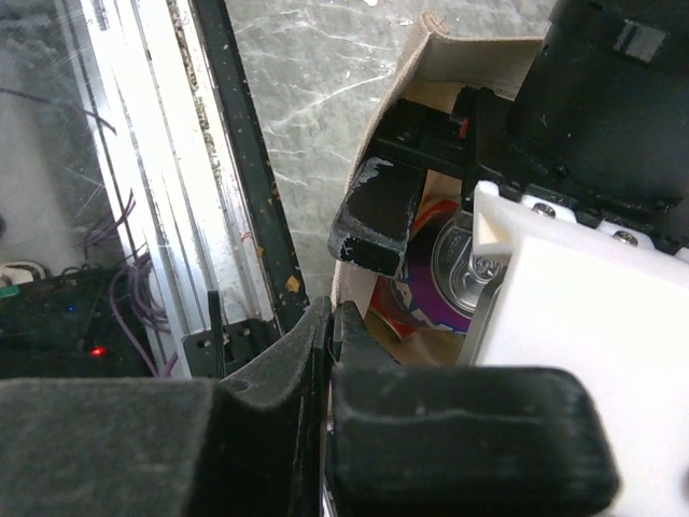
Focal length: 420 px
Of the purple can seen at <458, 270> and the spot at pixel <204, 37>, the camera is farther from the spot at pixel <204, 37>.
The real-world distance between the spot at pixel <591, 260> and the bag seen at <452, 55> is approximately 11.0cm.
Of the spot at pixel <669, 19> and the bag seen at <452, 55>, the more remote from the camera is the bag seen at <452, 55>.
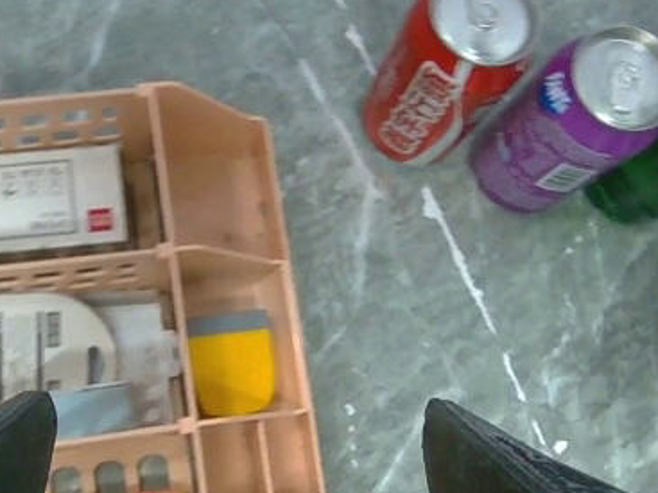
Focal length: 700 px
Of the orange tray seen at <230, 158> and the red can seen at <447, 63>, the camera is farther from the orange tray.
The real-world distance between the orange tray seen at <230, 158> and the spot at pixel <242, 429> is approximately 16.0cm.
Of the white box seen at <15, 203> and the spot at pixel <395, 314>, the more remote from the camera is the spot at pixel <395, 314>.
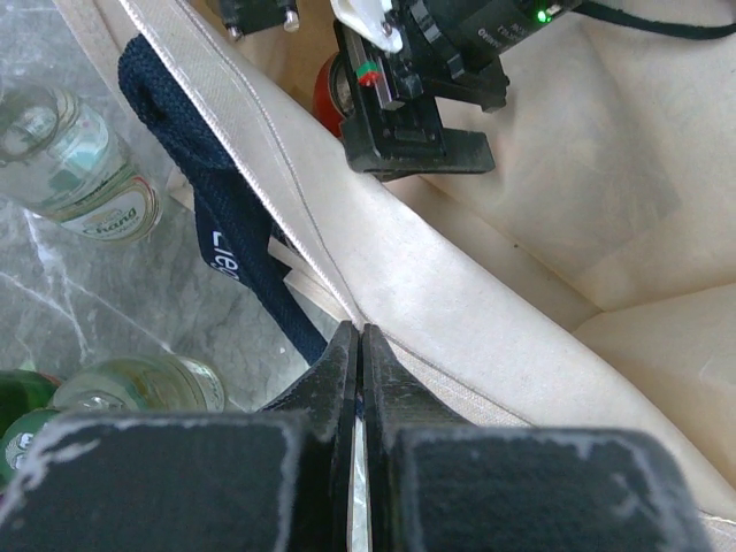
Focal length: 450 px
Of the spot at pixel <489, 43> and the spot at pixel <583, 248>, the camera is farther from the spot at pixel <583, 248>.
The real-world distance between the spot at pixel <77, 401> and the spot at pixel <469, 232> is approximately 27.2cm.
Of the spot at pixel <77, 401> and the spot at pixel <351, 370>, the more remote from the camera is the spot at pixel <77, 401>.
